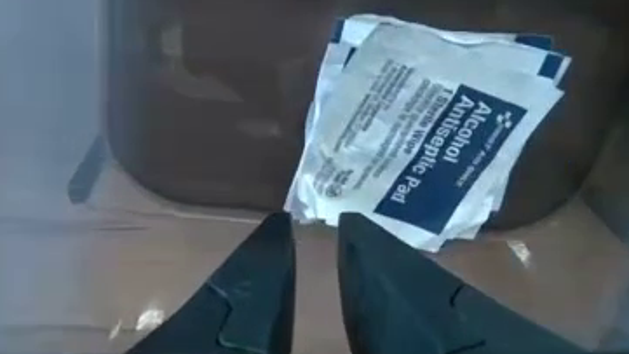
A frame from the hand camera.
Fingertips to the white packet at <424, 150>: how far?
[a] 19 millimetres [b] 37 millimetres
b
